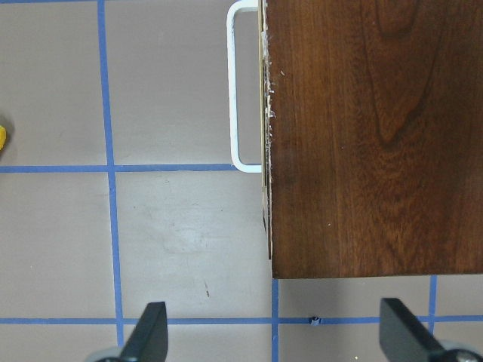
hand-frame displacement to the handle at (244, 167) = 1.3 centimeters left, 5.0 centimeters up, 20.0 centimeters forward
